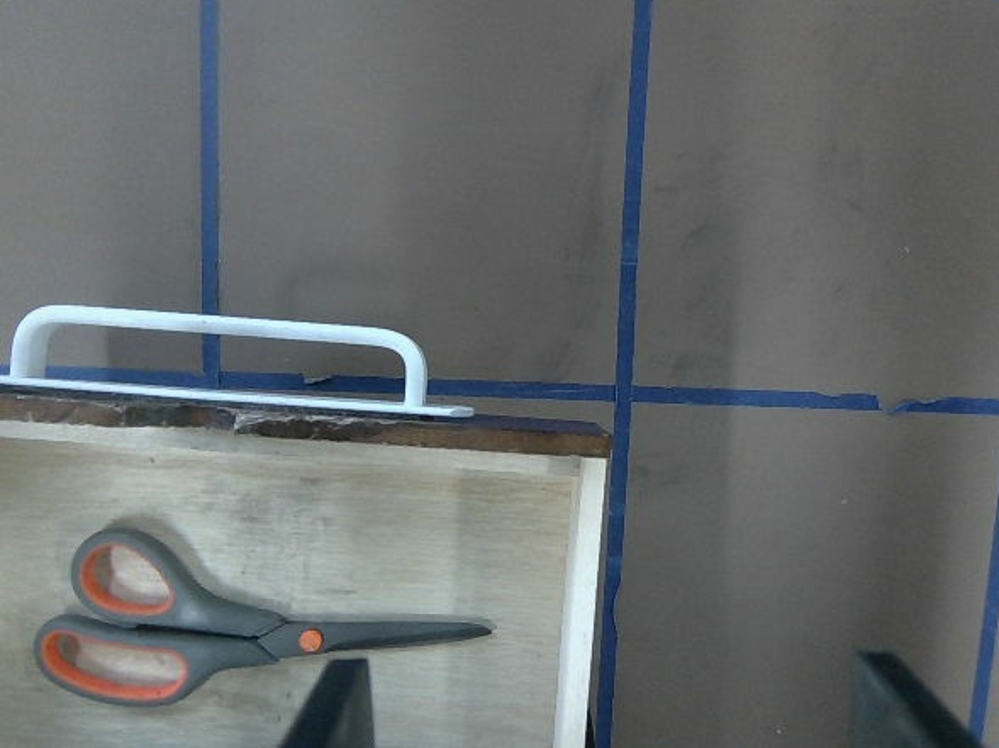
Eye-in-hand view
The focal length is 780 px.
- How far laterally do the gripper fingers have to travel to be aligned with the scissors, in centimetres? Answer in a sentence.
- To be in line with the scissors, the fingertips should slide 17.7 cm to the left.
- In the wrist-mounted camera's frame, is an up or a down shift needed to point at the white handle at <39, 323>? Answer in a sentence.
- For the jaws to point directly at the white handle at <39, 323>, the camera frame direction is up.
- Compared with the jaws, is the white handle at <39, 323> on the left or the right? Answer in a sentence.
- The side of the gripper that the white handle at <39, 323> is on is the left.
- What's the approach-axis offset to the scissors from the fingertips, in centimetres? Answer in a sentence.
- In the gripper's forward direction, the gap from the tips to the scissors measures 18.6 cm.
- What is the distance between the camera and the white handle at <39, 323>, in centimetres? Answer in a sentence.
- By my estimate, the white handle at <39, 323> is 31.5 cm from the camera.
